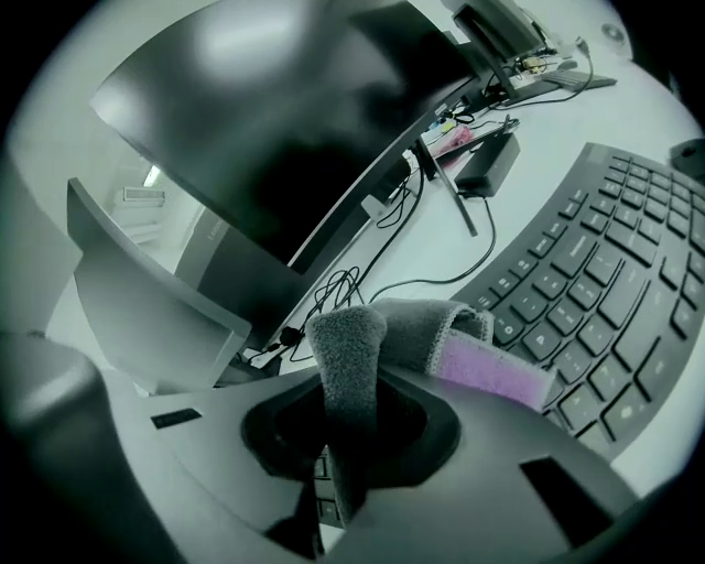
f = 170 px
camera distance the spot at <487, 191> minus the spot at <436, 338> (cm) = 7
camera distance the spot at <496, 240> minus the spot at <451, 350> (cm) = 5
camera distance the spot at <474, 158> minus the spot at <499, 259> (cm) = 8
depth of the spot at <338, 381> (cm) = 8
the spot at <487, 191>–the spot at <451, 350> distance (cm) = 19
